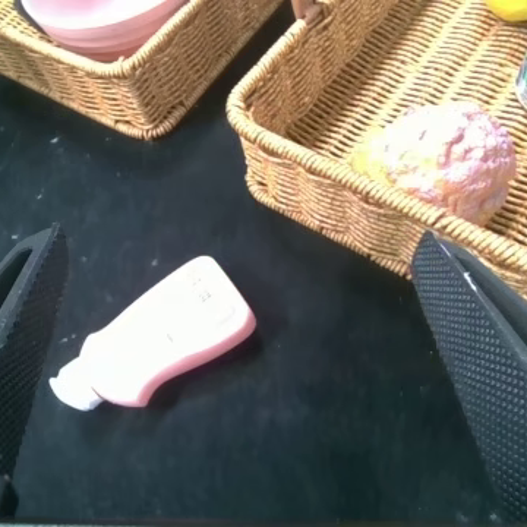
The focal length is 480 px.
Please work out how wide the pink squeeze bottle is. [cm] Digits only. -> 4.5
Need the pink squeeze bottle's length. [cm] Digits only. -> 11.1
